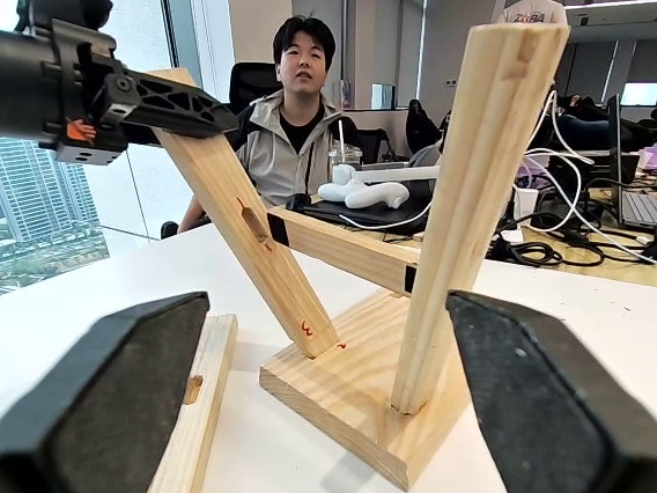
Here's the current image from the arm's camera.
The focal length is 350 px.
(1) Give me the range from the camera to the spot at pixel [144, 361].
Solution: 68 millimeters
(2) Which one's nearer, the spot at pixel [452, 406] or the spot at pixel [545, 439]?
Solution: the spot at pixel [545, 439]
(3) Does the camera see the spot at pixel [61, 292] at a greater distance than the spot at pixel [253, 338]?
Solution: yes
